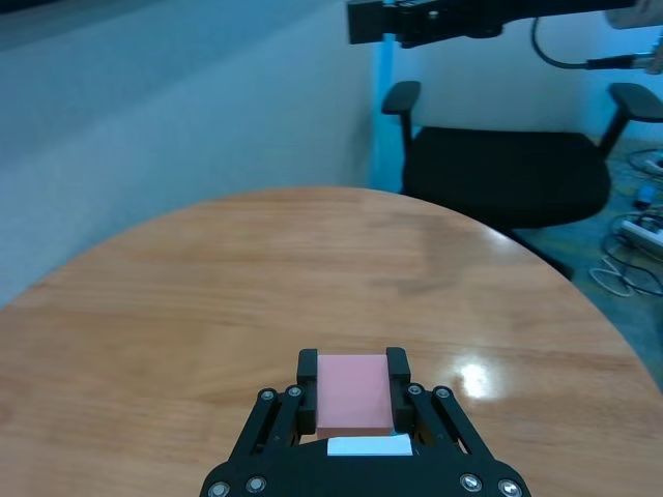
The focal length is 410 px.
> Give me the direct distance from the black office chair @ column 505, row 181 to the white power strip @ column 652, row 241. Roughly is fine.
0.71m.
